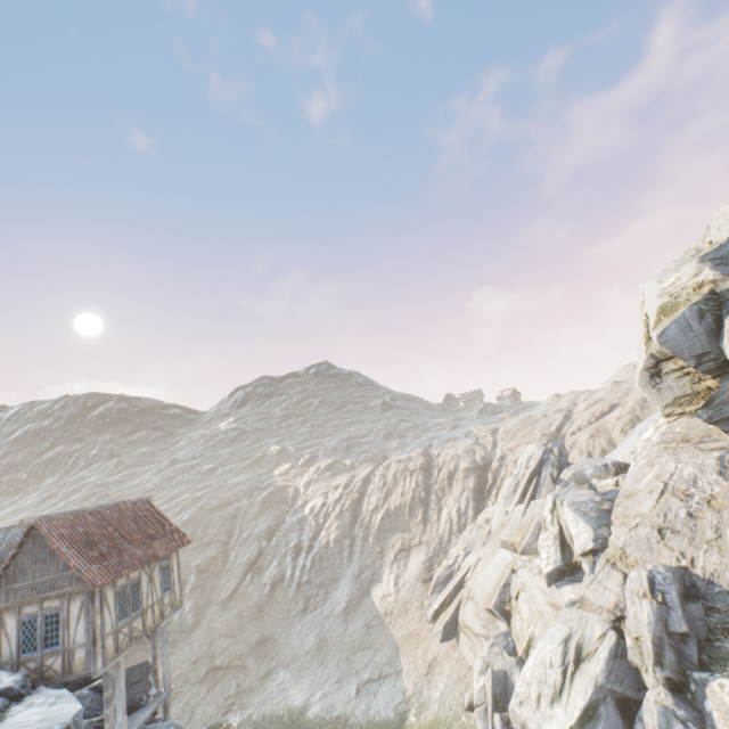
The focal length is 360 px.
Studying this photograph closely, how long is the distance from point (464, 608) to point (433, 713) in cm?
704

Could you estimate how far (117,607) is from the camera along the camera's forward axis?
15.3m

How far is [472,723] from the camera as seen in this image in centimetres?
1916

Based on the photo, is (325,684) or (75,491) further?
(75,491)

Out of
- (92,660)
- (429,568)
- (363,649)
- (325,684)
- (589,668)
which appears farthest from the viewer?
(429,568)

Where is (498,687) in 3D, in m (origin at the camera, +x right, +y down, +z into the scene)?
(7.06, 17.03, 19.22)

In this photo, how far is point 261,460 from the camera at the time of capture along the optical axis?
7394 centimetres

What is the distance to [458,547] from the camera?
112 ft

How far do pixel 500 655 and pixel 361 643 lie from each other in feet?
39.9

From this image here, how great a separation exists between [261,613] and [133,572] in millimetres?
22318

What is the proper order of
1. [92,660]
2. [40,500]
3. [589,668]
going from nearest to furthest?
[92,660], [589,668], [40,500]

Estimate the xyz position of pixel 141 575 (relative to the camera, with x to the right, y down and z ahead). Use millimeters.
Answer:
(-10424, 9891, 17062)

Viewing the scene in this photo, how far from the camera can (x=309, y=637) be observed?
3058 centimetres

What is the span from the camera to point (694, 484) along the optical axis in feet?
55.5

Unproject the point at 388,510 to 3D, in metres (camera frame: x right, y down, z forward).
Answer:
(2.95, 17.66, 43.97)

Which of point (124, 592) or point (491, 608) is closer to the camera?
point (124, 592)

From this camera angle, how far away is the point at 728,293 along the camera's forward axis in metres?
16.3

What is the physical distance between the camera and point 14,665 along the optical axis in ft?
45.3

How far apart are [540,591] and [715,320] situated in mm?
17126

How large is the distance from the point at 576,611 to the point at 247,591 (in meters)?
31.1

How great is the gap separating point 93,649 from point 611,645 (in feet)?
68.6

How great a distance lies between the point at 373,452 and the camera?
66.4 metres

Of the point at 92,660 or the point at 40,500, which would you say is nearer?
the point at 92,660
